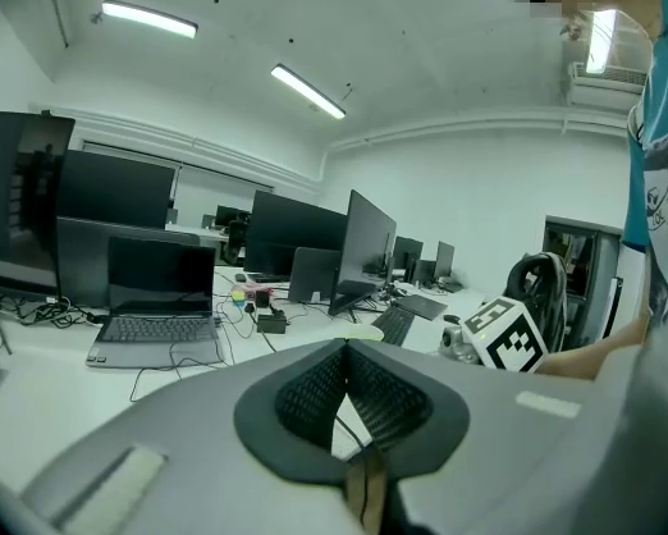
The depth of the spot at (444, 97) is 186.7cm.
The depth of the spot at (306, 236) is 93.3cm.
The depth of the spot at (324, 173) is 367.5cm.
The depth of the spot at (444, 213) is 217.5cm.
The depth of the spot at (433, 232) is 228.2cm.
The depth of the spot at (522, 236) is 156.0cm.
